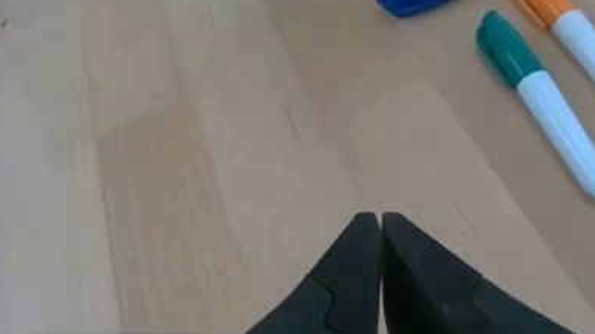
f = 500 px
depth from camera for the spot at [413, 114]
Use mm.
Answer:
195 mm
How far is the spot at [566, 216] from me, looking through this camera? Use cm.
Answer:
15.9 cm
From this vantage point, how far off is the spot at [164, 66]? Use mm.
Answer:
246 mm
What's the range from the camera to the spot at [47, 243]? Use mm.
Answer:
207 mm
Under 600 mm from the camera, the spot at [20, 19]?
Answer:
yep
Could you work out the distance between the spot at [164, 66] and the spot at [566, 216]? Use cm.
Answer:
18.8 cm
